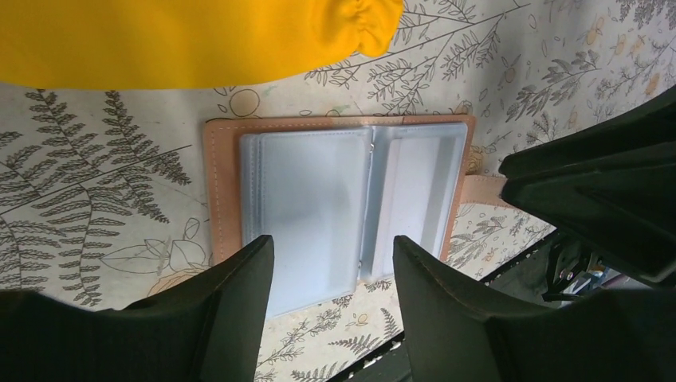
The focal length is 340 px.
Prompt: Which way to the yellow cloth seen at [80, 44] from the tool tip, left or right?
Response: left

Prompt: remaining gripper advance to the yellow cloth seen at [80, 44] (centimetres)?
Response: 0.5

